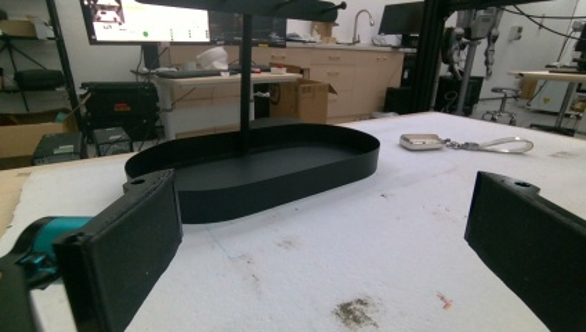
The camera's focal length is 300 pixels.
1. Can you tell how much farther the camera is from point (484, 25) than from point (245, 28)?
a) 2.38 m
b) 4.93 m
a
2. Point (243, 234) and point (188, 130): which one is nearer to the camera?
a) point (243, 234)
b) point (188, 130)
a
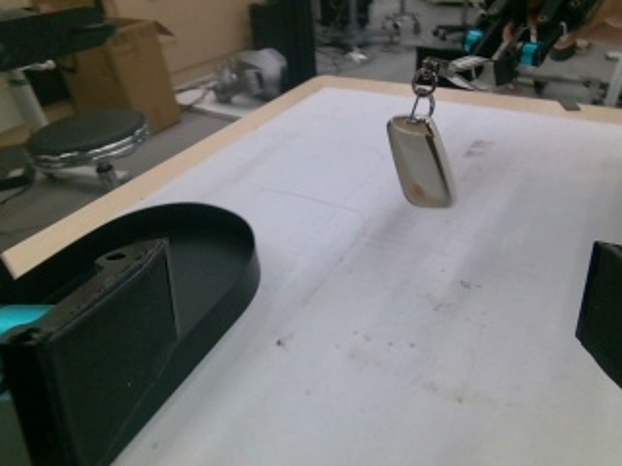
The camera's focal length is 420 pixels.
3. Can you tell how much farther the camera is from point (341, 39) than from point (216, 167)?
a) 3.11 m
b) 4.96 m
a
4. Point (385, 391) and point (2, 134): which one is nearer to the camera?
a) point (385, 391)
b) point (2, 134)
a
